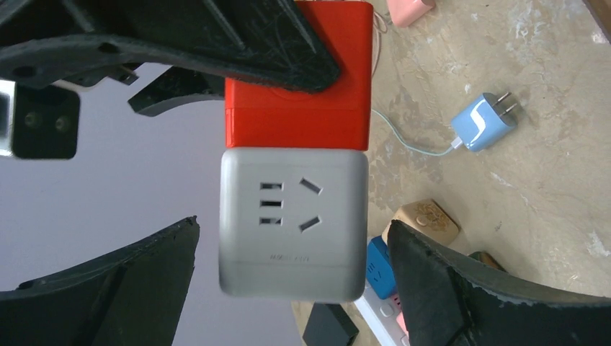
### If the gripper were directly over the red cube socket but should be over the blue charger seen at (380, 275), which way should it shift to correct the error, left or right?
right

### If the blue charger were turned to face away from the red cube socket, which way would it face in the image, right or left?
right

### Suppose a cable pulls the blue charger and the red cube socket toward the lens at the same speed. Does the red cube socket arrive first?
yes

